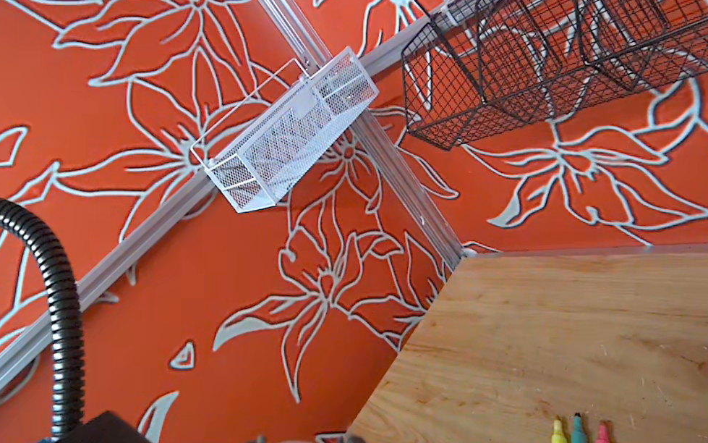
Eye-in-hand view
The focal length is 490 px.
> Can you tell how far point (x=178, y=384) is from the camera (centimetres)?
About 69.7 centimetres.
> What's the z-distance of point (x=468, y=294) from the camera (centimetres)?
Close to 85.8 centimetres.
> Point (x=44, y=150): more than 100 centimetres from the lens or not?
no
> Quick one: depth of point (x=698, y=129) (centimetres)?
Close to 58.0 centimetres.
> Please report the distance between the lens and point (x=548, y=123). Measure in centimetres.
68.9 centimetres from the camera.
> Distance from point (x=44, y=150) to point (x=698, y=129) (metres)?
Around 0.805 metres, point to point.
